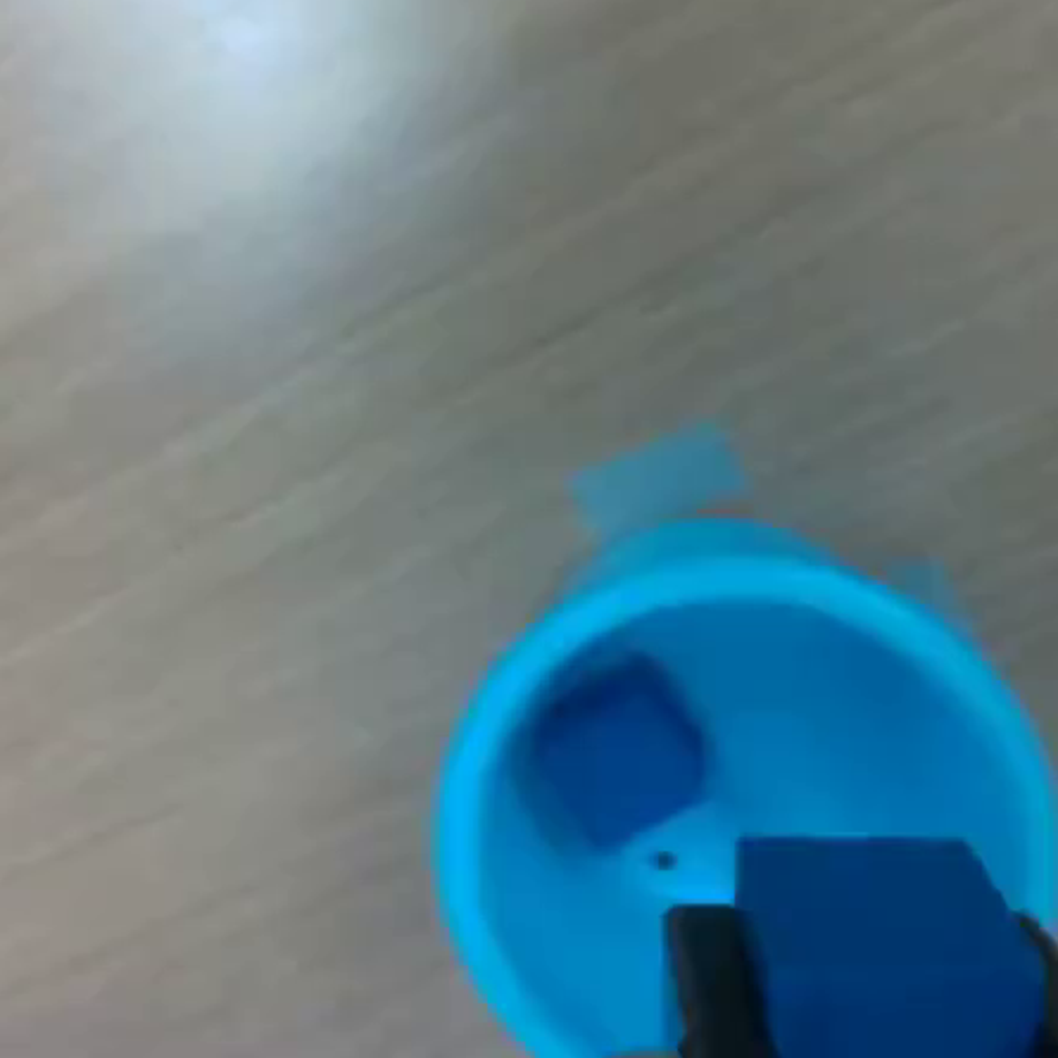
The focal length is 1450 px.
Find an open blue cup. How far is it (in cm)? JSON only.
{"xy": [849, 683], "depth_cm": 29.6}
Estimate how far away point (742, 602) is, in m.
0.295
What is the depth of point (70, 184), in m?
0.293
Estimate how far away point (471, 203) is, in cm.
29.0
